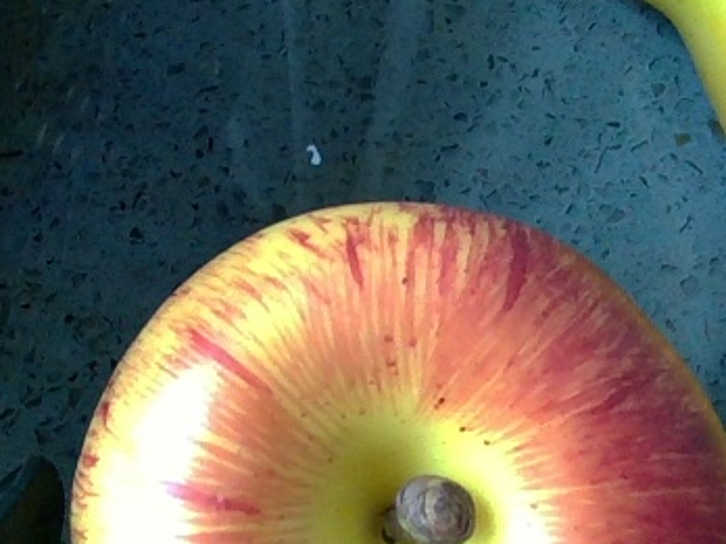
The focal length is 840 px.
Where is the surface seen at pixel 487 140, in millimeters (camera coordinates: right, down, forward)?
(22, -24, 155)

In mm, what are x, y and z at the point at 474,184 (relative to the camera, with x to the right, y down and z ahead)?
(20, -16, 153)

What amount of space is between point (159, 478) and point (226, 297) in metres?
0.02

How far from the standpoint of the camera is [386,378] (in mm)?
78

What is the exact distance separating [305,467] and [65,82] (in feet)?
0.36

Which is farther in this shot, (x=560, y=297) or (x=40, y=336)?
(x=40, y=336)

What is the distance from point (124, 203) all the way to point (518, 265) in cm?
9.0

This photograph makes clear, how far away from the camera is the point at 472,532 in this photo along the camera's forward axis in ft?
0.25

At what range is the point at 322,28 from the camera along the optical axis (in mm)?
159

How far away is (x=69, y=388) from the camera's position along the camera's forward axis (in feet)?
0.47

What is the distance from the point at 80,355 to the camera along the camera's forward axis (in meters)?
0.14

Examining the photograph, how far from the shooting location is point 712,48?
0.467 ft

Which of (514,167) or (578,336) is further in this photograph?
(514,167)

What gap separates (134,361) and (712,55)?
0.361 feet

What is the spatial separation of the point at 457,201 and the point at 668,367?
0.240ft

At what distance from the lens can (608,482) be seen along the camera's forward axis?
76 millimetres

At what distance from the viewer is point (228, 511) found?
73 mm

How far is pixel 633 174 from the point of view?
154mm

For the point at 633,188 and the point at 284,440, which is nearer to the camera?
the point at 284,440

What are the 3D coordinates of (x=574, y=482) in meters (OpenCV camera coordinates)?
(0.019, 0.019, 0.076)
